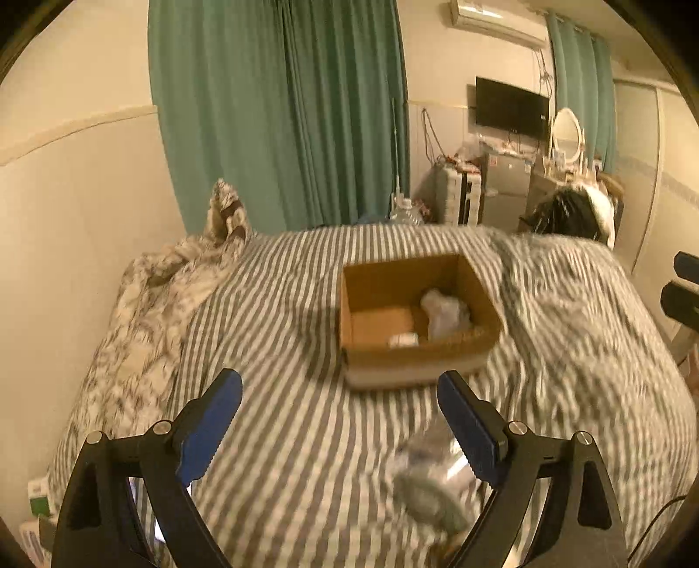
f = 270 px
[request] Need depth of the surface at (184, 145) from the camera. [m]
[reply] 0.726 metres.
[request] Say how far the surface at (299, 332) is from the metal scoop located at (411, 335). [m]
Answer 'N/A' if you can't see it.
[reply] N/A
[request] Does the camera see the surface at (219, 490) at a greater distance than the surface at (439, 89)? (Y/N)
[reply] N
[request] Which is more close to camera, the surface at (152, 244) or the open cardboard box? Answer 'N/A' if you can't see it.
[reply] The open cardboard box is nearer the lens.
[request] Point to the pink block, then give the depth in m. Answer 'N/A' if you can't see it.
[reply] N/A
